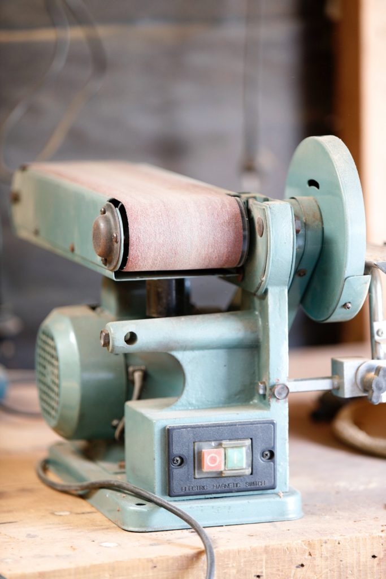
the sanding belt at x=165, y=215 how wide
Around 10 centimetres
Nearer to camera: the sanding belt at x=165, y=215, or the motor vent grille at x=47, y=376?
The sanding belt
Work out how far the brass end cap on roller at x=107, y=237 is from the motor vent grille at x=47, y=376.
Around 25 centimetres
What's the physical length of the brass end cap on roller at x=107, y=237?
Around 6 centimetres
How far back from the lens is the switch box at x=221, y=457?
Around 127 centimetres
